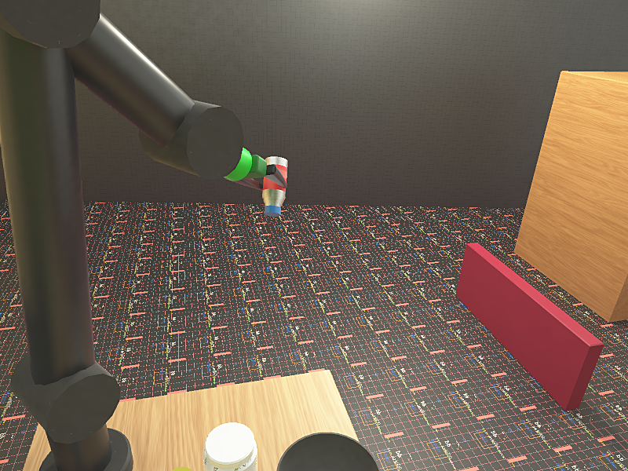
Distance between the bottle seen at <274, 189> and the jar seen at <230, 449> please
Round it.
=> 43 centimeters
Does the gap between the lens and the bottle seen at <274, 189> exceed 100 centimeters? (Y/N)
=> N
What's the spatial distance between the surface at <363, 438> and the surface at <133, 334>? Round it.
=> 115 centimeters
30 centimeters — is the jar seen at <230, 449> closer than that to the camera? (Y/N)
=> N
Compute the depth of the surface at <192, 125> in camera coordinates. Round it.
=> 58 centimeters
